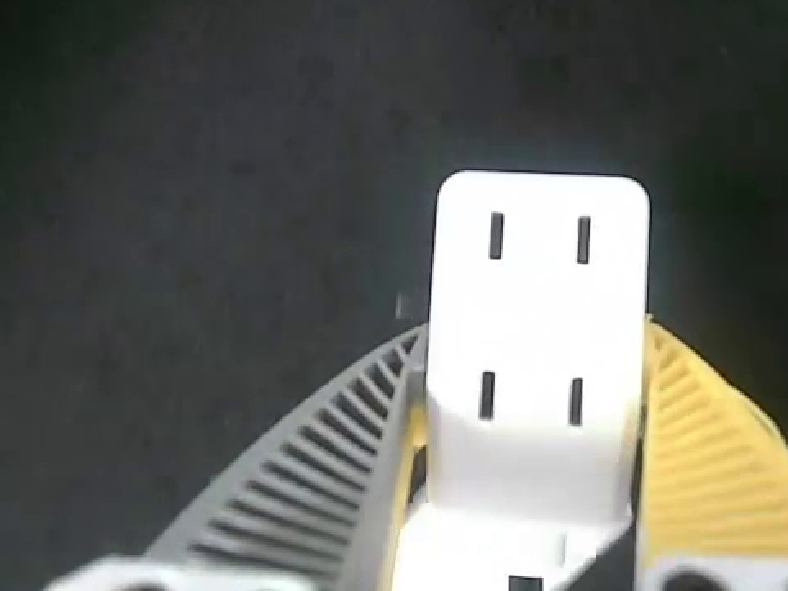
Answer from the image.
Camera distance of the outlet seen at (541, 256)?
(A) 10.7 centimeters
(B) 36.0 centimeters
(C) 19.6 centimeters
A
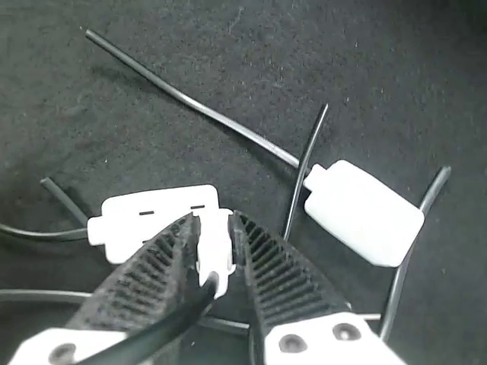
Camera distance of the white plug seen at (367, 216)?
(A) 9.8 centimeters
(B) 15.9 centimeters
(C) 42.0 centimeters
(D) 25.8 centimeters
B
